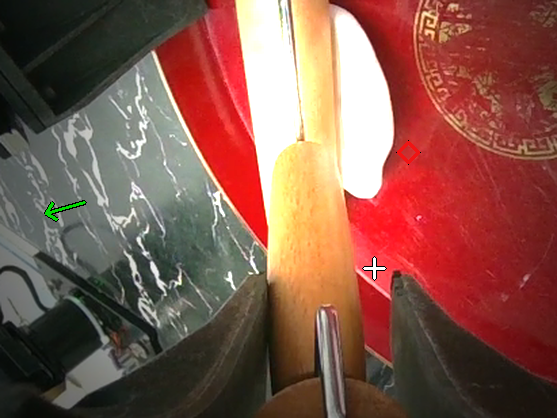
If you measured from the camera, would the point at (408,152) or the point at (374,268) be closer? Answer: the point at (408,152)
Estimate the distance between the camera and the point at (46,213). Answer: about 22.3 inches
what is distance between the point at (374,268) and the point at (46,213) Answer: about 15.4 inches
